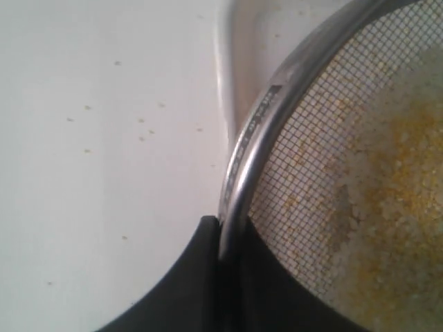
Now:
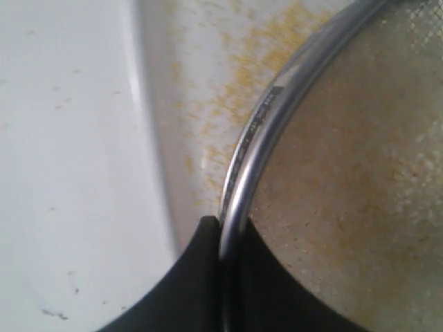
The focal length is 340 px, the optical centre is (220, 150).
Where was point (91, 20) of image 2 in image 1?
[187, 50]
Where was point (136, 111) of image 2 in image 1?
[219, 146]
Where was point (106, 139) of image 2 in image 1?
[185, 171]
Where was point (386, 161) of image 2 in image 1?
out of view
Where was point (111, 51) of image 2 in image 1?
[201, 83]
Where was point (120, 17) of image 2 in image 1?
[216, 50]
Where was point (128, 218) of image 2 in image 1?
hidden
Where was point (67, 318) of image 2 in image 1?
out of view
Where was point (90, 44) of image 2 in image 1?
[182, 74]
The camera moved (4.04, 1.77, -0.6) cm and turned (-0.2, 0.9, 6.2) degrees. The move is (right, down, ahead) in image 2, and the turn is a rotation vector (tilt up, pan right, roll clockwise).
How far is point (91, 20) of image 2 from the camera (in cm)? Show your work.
In image 1: (187, 50)
Lens distortion: small
With the camera's turn undone = (187, 50) rotated by (0.2, -0.9, -6.2) degrees = (171, 53)
Disparity in x = 171 - 91 = 80 px
Pixels from centre = 171 - 220 = -49 px
Depth = (focal length * move right - pixels from centre * move ahead) / disparity = (340 * 4.04 - (-49) * (-0.6)) / 80 = (1373.6 - 29.4) / 80 = 1344.2 / 80 = 16.8 cm
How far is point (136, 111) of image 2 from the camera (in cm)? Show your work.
In image 1: (219, 146)
Lens distortion: small
With the camera's turn undone = (219, 146) rotated by (0.2, -0.9, -6.2) degrees = (213, 145)
Disparity in x = 213 - 136 = 77 px
Pixels from centre = 213 - 220 = -7 px
Depth = (focal length * move right - pixels from centre * move ahead) / disparity = (340 * 4.04 - (-7) * (-0.6)) / 77 = (1373.6 - 4.2) / 77 = 1369.4 / 77 = 17.8 cm
